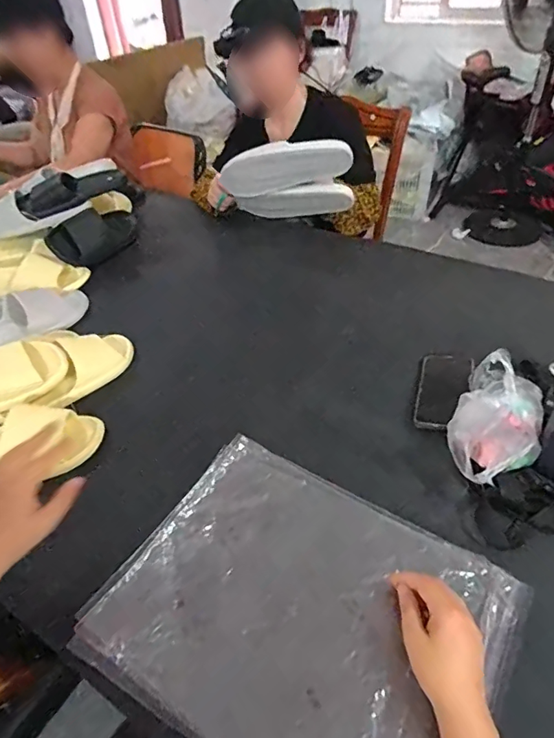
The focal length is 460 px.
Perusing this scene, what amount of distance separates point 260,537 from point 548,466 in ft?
1.208

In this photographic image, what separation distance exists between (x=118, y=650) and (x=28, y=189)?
1023 mm

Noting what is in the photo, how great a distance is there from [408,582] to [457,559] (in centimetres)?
7.6

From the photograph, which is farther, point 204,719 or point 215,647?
point 215,647

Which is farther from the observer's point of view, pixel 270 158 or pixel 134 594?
pixel 270 158

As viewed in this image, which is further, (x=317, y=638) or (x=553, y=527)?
(x=553, y=527)

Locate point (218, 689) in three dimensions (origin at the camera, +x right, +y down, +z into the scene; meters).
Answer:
(-0.057, 0.310, 0.446)

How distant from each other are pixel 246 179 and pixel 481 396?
0.724 metres

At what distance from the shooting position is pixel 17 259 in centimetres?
106.1

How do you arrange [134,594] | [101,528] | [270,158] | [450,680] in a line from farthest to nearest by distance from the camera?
[270,158] → [101,528] → [134,594] → [450,680]

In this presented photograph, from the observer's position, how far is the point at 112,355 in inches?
31.00

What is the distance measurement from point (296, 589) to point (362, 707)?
123 mm

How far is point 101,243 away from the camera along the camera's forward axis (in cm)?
113.9

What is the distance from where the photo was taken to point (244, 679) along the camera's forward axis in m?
0.451

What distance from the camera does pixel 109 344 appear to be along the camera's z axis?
82.5 centimetres

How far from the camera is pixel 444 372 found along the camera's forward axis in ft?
2.396

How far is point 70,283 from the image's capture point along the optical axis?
1.017m

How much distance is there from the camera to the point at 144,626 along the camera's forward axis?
48.6cm

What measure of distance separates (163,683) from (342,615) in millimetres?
189

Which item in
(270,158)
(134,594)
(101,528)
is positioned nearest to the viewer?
(134,594)

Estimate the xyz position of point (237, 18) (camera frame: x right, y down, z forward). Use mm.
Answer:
(-96, -845, 1110)

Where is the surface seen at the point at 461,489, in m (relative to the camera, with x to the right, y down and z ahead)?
(0.235, 0.154, 0.588)

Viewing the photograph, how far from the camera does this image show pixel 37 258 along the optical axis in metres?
1.023
